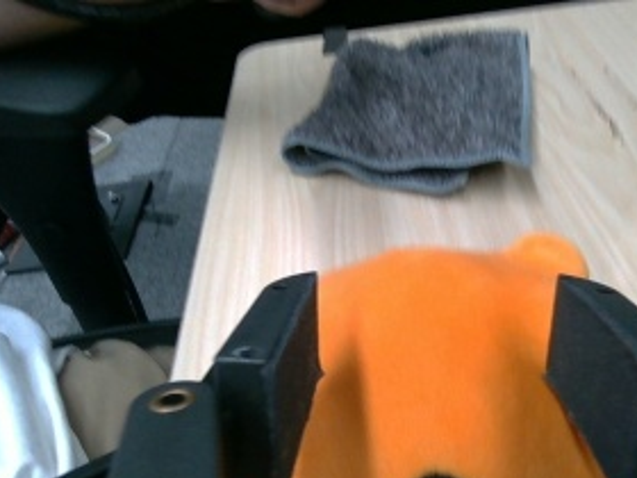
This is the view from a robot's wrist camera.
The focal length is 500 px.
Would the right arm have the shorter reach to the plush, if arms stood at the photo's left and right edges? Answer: Yes.
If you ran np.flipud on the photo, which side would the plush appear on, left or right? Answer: Right.
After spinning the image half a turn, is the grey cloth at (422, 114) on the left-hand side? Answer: Yes.
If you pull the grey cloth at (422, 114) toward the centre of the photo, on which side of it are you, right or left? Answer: Left.
